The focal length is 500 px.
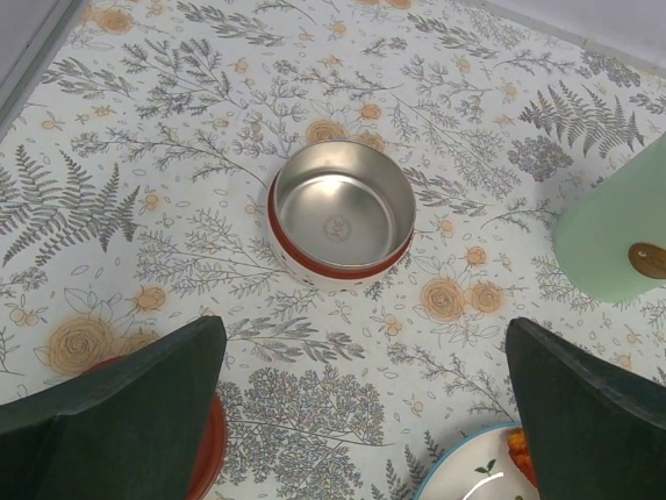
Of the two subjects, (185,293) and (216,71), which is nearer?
(185,293)

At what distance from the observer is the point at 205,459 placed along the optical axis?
32.8cm

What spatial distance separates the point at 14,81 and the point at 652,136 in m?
0.656

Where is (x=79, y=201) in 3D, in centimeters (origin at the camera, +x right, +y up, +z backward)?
(-19.6, 3.7, -40.5)

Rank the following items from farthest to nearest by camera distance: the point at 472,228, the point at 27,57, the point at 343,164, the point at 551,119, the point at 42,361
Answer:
the point at 551,119, the point at 27,57, the point at 472,228, the point at 343,164, the point at 42,361

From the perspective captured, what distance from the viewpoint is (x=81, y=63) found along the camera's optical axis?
1.495 feet

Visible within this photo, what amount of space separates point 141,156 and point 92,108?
61 mm

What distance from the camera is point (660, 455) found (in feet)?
0.218

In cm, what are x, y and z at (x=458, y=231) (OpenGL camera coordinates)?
(11.5, 1.6, -45.1)

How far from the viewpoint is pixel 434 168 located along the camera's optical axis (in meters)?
0.473

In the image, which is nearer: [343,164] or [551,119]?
[343,164]

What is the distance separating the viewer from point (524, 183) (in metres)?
0.485

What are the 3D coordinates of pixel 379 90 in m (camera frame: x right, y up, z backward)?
(0.047, 0.159, -0.500)

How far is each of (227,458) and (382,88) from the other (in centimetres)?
36.4

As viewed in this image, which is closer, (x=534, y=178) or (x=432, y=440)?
(x=432, y=440)

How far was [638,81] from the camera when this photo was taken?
0.576m

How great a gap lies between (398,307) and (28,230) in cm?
28.8

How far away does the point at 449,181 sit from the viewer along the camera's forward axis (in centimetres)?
47.1

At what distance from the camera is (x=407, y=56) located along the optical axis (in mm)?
525

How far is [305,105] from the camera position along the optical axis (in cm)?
47.8

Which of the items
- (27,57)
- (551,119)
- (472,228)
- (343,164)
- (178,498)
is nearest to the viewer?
(178,498)

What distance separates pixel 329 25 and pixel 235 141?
17.7cm

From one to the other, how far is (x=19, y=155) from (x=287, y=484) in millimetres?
327
